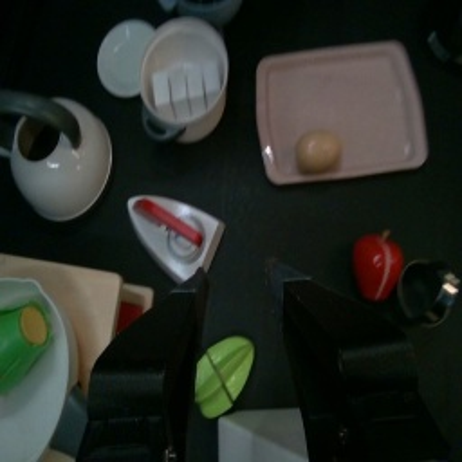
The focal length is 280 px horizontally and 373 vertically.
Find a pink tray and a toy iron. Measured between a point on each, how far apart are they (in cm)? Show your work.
Pink tray: at (343, 105), depth ≈ 40.6 cm
Toy iron: at (177, 231), depth ≈ 32.4 cm
Difference in the image plane ≈ 26.2 cm
Depth difference = 40.6 − 32.4 = 8.2 cm
Total distance = √(difference in the image plane² + depth difference²) = √(26.2² + 8.2²) = 27.5 cm
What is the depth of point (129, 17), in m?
0.456
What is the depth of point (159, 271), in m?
0.359
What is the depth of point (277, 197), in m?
0.380
